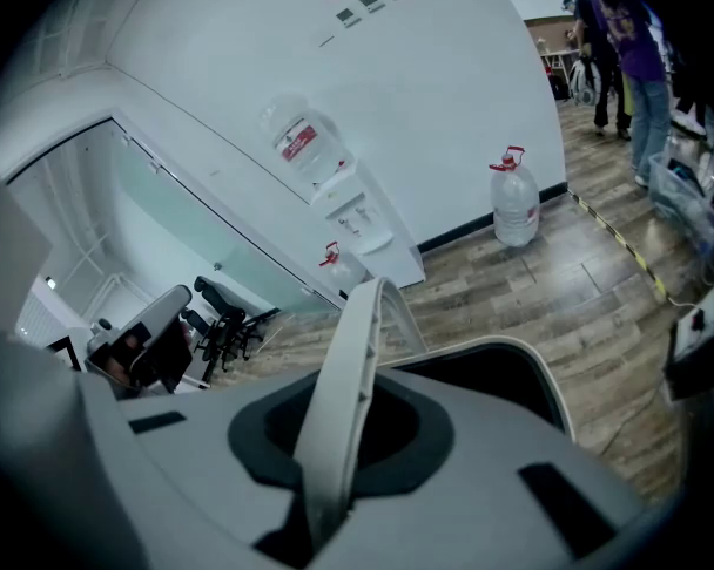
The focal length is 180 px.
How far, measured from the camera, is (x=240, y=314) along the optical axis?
85.45 inches

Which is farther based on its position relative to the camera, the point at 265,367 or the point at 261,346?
the point at 261,346

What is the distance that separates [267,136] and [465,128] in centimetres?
94.3

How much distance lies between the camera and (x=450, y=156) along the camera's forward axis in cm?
74.8

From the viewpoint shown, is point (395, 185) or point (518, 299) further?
point (395, 185)

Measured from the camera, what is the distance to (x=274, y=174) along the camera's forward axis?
89.7 cm

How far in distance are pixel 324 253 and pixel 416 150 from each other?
3.162 ft

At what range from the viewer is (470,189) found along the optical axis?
864 millimetres

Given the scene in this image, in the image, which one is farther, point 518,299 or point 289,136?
point 518,299

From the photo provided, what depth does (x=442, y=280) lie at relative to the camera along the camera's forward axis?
1.058 m

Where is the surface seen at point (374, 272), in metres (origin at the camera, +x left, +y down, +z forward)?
(-0.108, -0.078, 1.116)

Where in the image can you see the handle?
(348, 378)

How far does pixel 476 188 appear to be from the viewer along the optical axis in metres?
0.851

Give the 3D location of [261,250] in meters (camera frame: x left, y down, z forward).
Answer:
(0.625, -0.224, 1.061)

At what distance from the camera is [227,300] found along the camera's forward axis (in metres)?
2.218

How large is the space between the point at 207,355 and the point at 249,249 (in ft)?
8.180

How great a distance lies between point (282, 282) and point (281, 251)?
0.956 ft

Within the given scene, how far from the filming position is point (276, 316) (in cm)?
227.3
